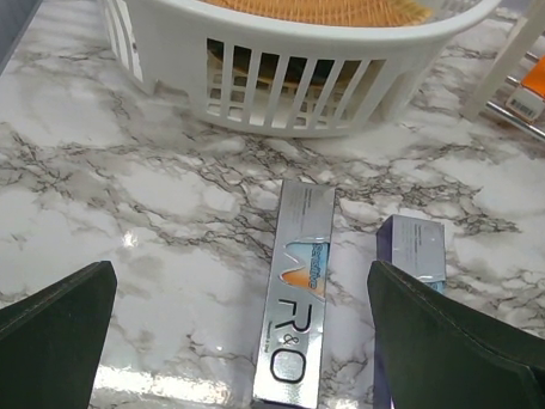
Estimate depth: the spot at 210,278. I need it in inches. It's 15.8 inches away.
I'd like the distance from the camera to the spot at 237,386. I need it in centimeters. Somewhere near 36.0 centimeters.
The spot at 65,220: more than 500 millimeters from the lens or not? no
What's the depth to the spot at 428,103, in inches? The depth is 21.4 inches.
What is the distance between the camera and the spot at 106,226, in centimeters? Roughly 41.0 centimeters.
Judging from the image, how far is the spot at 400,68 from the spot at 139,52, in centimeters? Roughly 23.0 centimeters in a straight line.
